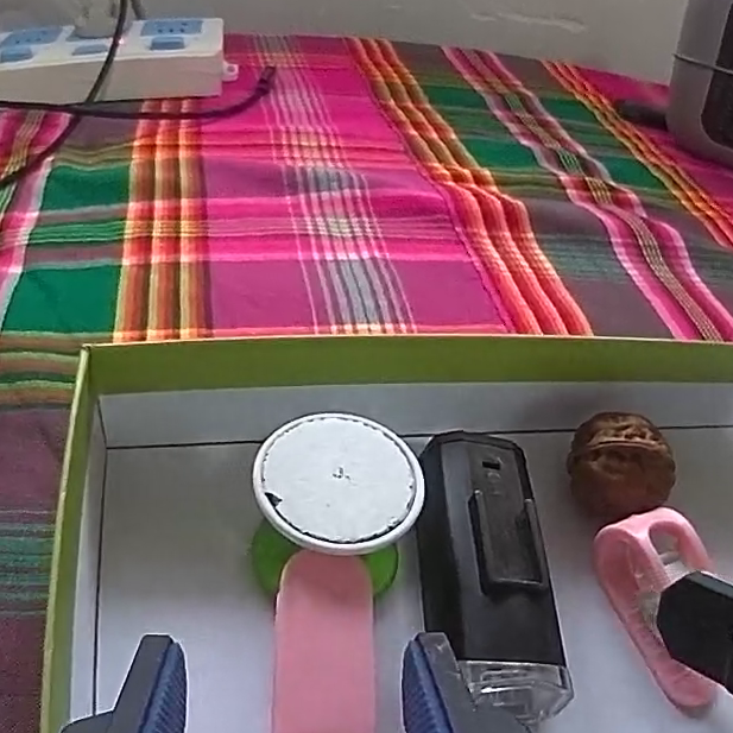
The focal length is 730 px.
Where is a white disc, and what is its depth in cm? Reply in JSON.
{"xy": [339, 481], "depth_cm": 14.5}
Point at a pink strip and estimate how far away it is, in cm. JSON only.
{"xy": [326, 696], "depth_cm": 12.5}
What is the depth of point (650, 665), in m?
0.155
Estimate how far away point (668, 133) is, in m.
0.388
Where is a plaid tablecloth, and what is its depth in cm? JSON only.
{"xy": [292, 220], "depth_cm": 26.7}
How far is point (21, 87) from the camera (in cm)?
32.5
